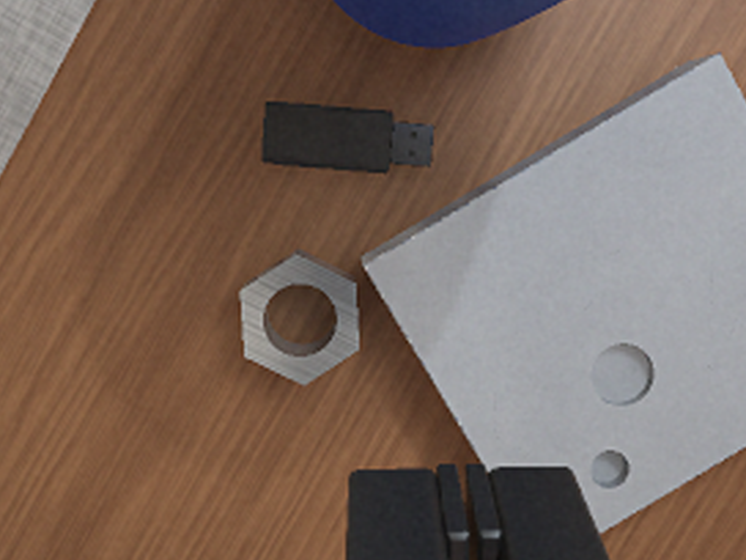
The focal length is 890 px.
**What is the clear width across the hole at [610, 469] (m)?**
0.011

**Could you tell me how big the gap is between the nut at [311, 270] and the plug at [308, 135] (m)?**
0.024

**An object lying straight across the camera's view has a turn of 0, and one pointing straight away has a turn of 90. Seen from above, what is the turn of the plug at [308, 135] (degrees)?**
5

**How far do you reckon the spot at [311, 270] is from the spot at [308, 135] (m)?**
0.038

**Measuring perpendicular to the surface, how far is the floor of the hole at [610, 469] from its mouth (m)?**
0.005

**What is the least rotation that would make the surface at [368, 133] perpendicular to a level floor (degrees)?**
90

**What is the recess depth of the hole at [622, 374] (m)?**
0.004

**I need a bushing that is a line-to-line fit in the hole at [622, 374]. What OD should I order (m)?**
0.018

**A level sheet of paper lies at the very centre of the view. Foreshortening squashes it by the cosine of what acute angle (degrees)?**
8

